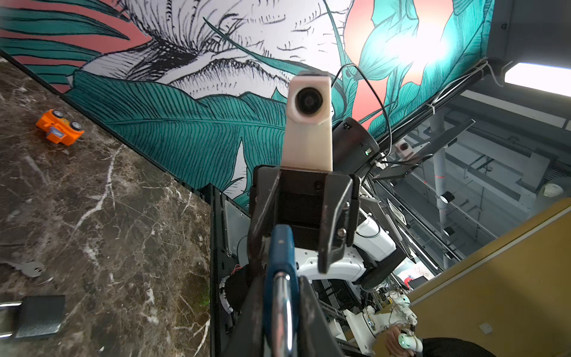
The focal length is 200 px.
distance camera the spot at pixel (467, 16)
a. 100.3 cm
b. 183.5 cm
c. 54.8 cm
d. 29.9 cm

c

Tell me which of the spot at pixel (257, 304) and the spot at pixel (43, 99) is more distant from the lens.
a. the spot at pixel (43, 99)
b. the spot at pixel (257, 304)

a

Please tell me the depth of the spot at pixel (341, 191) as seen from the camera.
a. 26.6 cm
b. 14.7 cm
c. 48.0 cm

b

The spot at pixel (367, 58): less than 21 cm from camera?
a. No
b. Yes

a

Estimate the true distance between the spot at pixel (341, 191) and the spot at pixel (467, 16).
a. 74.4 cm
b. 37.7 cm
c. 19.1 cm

a

